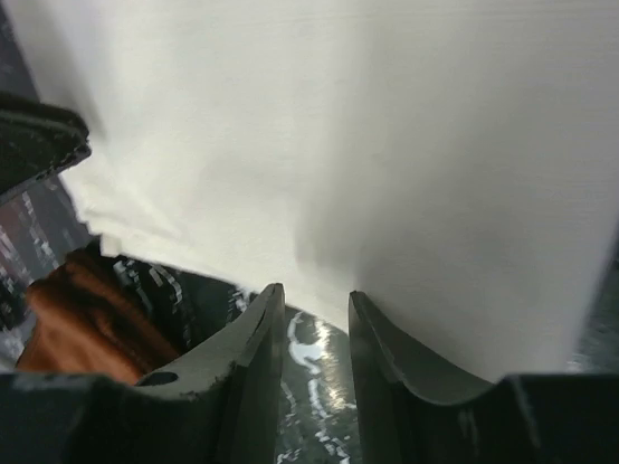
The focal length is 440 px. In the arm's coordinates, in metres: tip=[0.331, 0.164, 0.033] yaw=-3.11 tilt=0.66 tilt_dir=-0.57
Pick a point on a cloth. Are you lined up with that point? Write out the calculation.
Cloth: pixel (426, 140)
Where the gripper would land if lowered straight down: (340, 273)
Error right in the image ≈ 0.028 m
Error up in the image ≈ 0.055 m
Image right, in the arm's axes = (cos(yaw), sin(yaw)) = (cos(-3.11), sin(-3.11)) = (-1.000, -0.032)
Image up, in the arm's axes = (-sin(yaw), cos(yaw)) = (0.032, -1.000)
Move = error right × image right + error up × image up = 0.028 × (-1.000, -0.032) + 0.055 × (0.032, -1.000) = (-0.026, -0.056) m
New position = tip + move = (0.331, 0.164) + (-0.026, -0.056) = (0.305, 0.108) m
Length of the move = √((-0.026)² + (-0.056)²) = 0.062 m
Lined up (within 0.02 m)? 0.062 ≥ 0.02, so no
